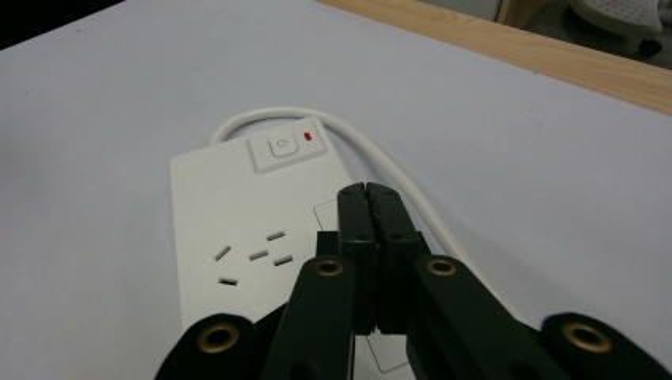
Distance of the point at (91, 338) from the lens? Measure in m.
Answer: Estimated at 0.150 metres.
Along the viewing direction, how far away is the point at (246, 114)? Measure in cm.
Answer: Around 23.2 centimetres.
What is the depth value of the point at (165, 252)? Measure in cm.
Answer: Looks like 17.5 centimetres.
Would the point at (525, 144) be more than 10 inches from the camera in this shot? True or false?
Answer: False.
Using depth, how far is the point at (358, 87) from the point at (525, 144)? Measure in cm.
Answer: 11.7 centimetres
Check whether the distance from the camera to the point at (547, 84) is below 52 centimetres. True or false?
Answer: True.
